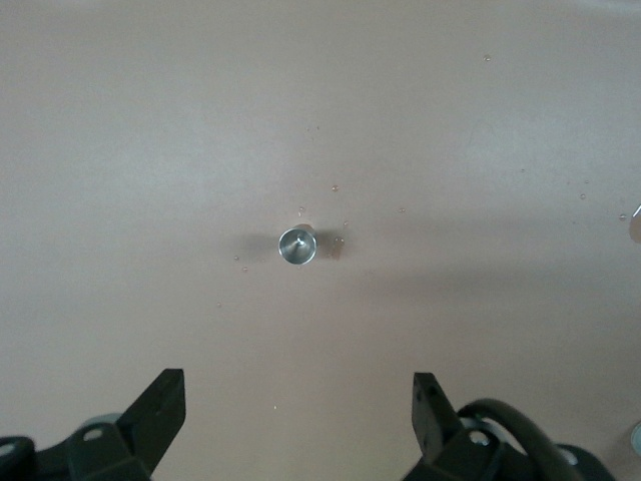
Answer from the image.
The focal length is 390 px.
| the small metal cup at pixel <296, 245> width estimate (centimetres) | 5.9 |
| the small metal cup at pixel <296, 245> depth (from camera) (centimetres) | 61.4 |
